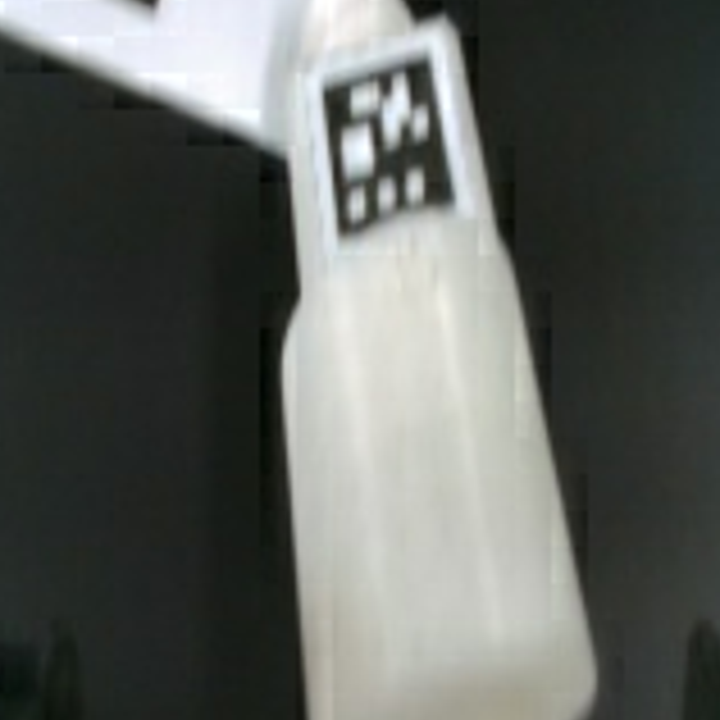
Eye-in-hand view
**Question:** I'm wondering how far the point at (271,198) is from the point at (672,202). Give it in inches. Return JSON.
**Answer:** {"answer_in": 3.4}

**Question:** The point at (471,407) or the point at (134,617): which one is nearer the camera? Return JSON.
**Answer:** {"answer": "point at (471,407)"}

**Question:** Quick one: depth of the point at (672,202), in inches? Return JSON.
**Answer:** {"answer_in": 6.1}

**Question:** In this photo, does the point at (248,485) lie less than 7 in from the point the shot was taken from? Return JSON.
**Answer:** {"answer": true}

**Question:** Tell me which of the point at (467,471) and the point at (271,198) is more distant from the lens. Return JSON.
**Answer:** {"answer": "point at (271,198)"}

